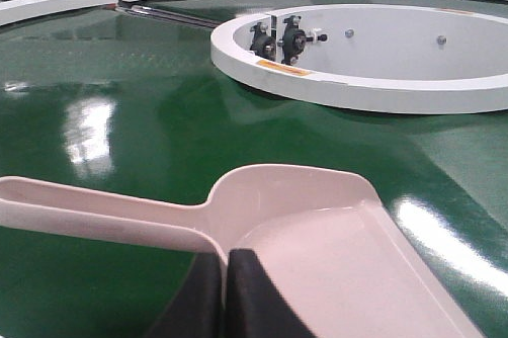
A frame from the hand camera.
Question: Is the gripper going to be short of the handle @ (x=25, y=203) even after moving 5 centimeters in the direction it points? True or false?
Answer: true

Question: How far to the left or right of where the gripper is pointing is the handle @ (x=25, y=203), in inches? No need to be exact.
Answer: 4 inches to the left or so.

